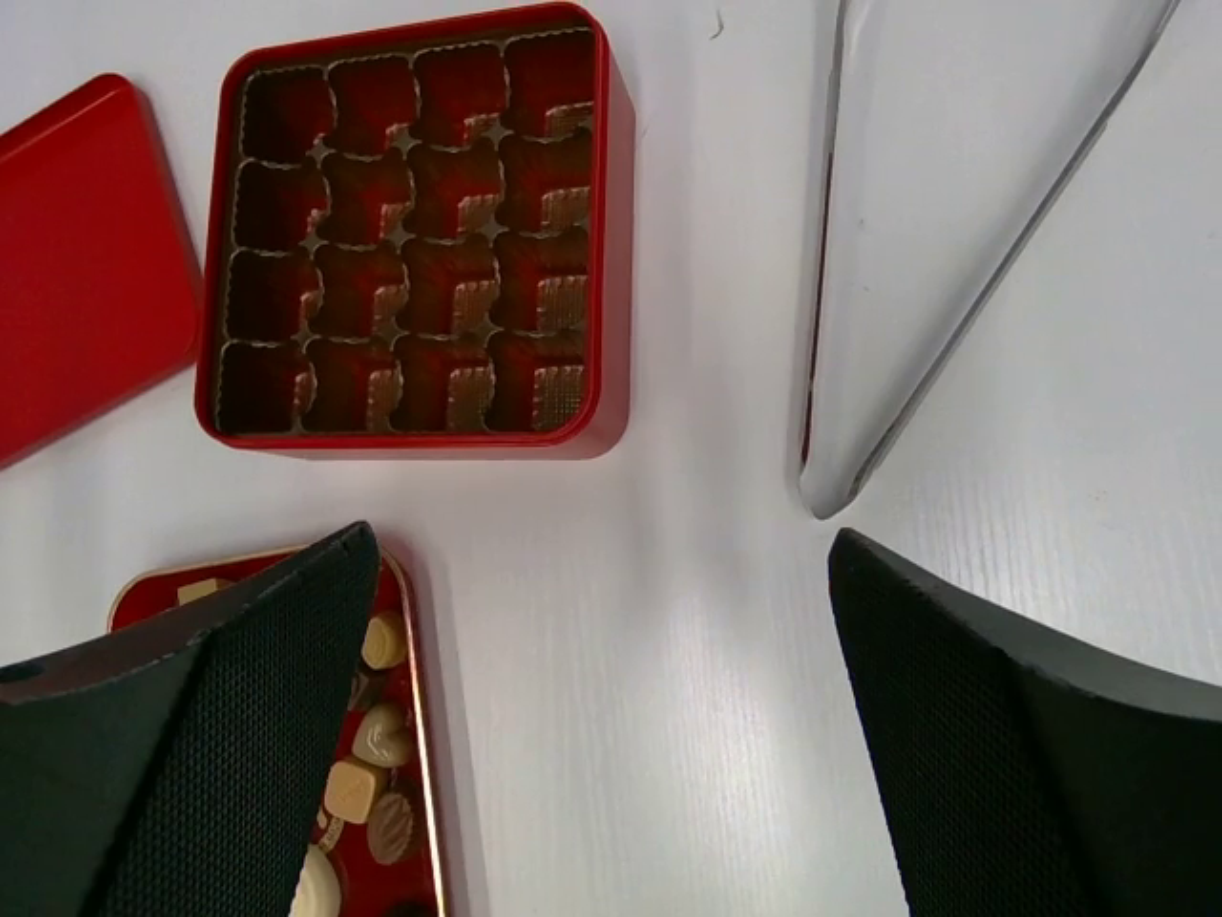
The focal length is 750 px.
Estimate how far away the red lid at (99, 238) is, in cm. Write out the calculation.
True size ≈ 19.2 cm
Endpoints: (99, 77), (99, 413)
Apparent size = 413 − 77 = 336 px
Depth = focal length × true size / apparent size = 750 × 19.2 / 336 = 42.9 cm
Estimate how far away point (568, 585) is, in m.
0.33
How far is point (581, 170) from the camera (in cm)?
32.7
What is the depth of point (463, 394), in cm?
34.2
